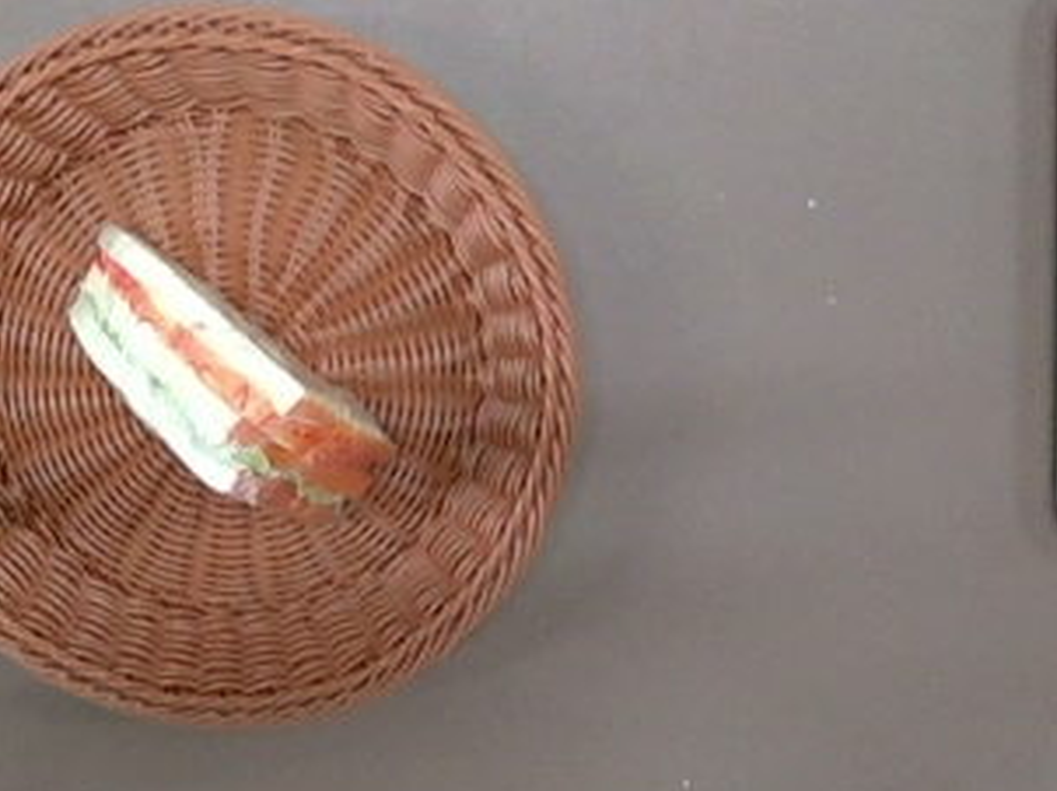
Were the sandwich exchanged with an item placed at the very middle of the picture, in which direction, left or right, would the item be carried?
left
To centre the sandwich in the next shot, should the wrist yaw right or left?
left
